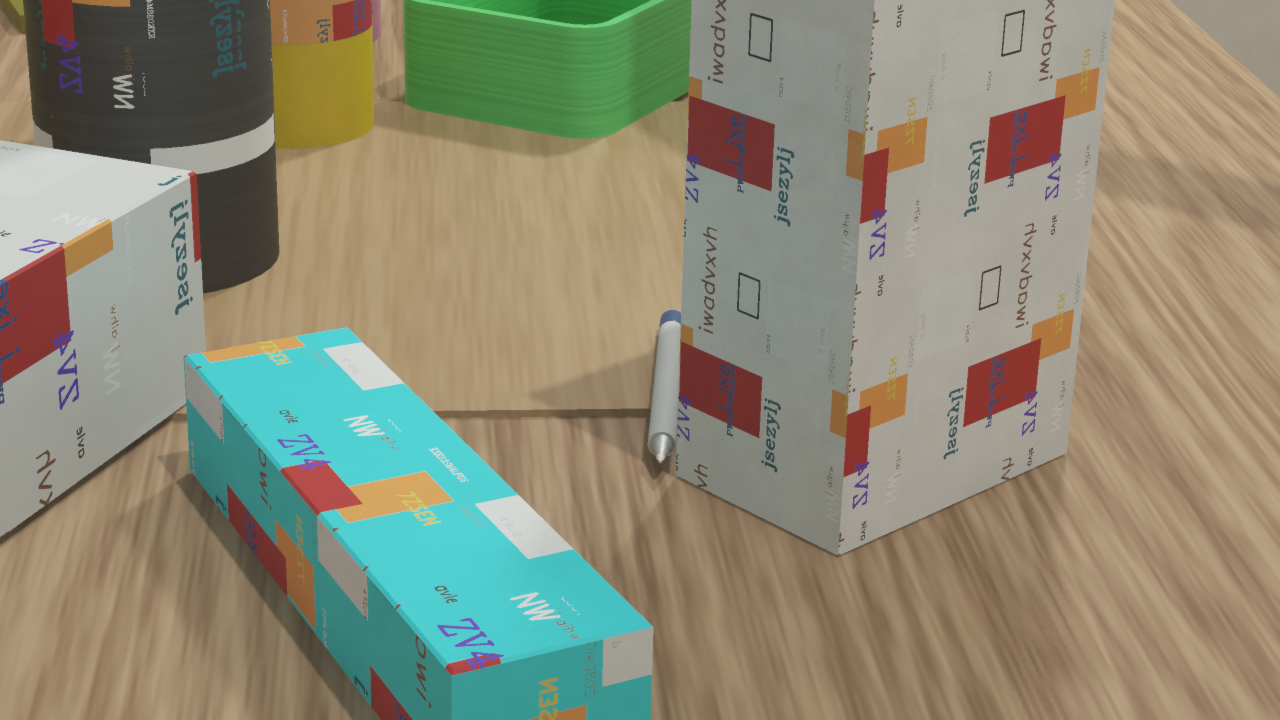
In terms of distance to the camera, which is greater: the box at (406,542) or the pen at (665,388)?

the pen

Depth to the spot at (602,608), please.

50.8 centimeters

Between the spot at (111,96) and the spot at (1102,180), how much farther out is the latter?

16.0 centimeters

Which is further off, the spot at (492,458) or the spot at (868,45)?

the spot at (492,458)

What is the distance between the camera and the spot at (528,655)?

49.1 centimeters

